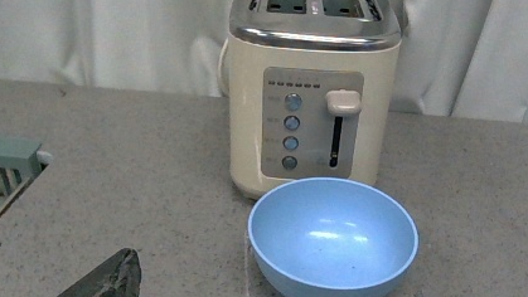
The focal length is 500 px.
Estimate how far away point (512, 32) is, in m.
0.630
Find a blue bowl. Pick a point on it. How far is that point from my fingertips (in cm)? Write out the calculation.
Where the fingertips would meet: pixel (348, 267), depth ≈ 10.2 cm
Blue bowl: pixel (335, 243), depth ≈ 46.0 cm
Ahead = object depth − fingertip depth = 46.0 − 10.2 = 35.8 cm
Right of the fingertips ≈ 2.5 cm
Down from the fingertips ≈ 4.3 cm
Straight-line distance = √(ahead² + right² + down²) = √(35.8² + 2.5² + 4.3²) = 36.1 cm
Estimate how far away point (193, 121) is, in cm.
66.2
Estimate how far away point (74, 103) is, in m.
0.693
